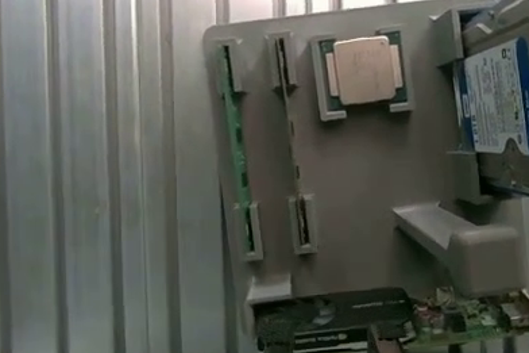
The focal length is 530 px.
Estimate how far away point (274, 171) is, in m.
0.37
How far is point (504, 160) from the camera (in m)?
0.30
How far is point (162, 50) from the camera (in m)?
0.37
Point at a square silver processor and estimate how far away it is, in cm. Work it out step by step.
Pixel: (365, 65)
Opposite edges: (328, 75), (400, 65)
Size in the image = √((400 − 328)² + (75 − 65)²) = 73 px
Real size ≈ 4.9 cm
Distance from the camera = focal length × real size ÷ size in the image = 530 × 4.9 ÷ 73 = 35.6 cm
